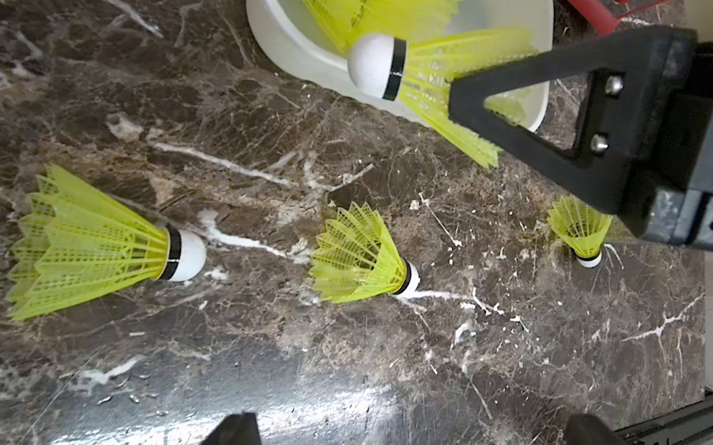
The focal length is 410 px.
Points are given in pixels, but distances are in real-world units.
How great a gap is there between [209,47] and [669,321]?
666mm

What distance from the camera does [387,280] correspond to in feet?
0.93

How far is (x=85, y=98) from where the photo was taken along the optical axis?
9.31 inches

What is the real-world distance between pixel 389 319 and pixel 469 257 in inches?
3.82

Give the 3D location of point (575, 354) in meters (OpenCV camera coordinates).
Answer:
(0.250, 0.139, 0.444)

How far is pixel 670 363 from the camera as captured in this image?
1.822ft

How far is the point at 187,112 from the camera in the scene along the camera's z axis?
259mm

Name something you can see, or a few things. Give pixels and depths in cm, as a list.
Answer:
- counter [18,23]: 22.4 cm
- single white box [266,30]: 24.2 cm

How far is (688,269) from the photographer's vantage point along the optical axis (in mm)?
592

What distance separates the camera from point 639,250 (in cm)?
51.8

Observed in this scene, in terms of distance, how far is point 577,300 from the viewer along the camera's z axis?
0.45 meters

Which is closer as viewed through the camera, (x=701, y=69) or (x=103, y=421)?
(x=701, y=69)

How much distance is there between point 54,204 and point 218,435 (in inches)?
5.55

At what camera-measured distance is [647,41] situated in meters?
0.13

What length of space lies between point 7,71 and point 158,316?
0.14 meters

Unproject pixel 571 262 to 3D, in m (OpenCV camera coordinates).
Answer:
(0.246, 0.042, 0.443)

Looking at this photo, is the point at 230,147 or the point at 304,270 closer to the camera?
the point at 230,147

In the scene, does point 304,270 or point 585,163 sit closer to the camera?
point 585,163
